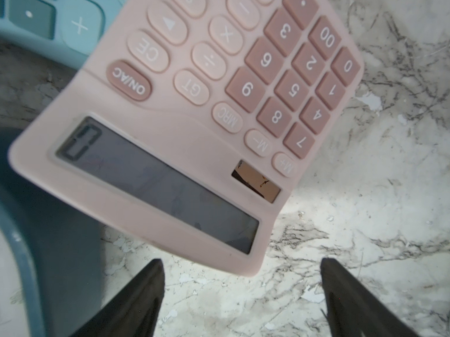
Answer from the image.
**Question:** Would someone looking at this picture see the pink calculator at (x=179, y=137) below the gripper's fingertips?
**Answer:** No.

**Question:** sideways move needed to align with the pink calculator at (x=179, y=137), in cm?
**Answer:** 2.6 centimeters left.

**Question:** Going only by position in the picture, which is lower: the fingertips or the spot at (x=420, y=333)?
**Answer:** The spot at (x=420, y=333).

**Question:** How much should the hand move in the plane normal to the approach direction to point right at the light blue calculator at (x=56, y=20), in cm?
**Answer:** 8.5 centimeters left, 10.1 centimeters up.

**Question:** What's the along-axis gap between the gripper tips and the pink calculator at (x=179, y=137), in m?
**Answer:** Approximately 0.016 meters.

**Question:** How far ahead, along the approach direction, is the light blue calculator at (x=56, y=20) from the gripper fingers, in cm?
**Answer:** Approximately 4.5 centimeters.

